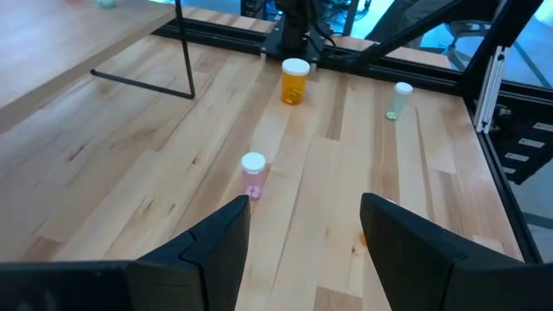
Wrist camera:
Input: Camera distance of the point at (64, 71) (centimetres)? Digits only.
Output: 25.1
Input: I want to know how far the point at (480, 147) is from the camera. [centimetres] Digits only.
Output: 45.8
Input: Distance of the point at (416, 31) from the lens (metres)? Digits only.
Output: 0.494
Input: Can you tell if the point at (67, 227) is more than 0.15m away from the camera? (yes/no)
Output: Yes.
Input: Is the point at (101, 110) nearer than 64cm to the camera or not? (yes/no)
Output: Yes.
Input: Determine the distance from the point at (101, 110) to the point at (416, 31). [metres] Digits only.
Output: 0.549
